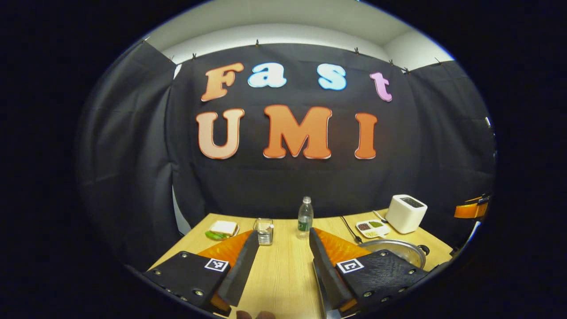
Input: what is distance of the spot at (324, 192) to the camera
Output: The depth is 31.3 in.
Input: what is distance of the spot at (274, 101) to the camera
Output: The depth is 27.8 in.
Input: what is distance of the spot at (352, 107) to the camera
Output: The depth is 27.3 in.
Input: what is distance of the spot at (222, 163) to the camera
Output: The depth is 30.6 in.
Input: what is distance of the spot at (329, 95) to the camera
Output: The depth is 27.0 in.
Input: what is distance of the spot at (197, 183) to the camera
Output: The depth is 32.8 in.
